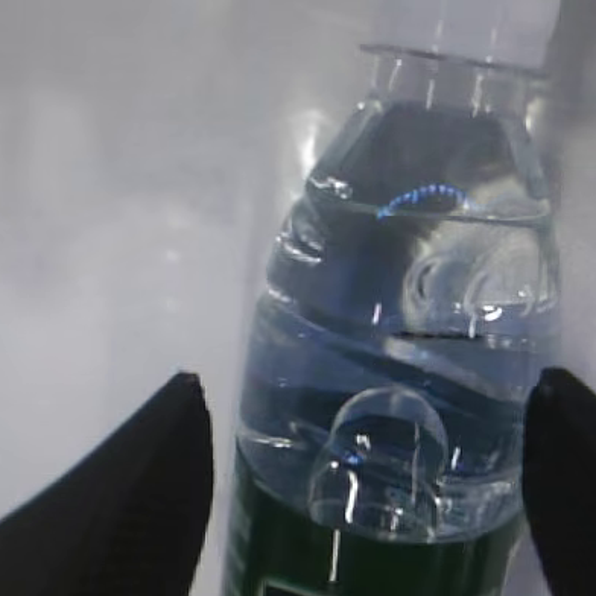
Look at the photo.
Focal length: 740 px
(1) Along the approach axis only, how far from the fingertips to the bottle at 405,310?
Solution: About 0.3 in.
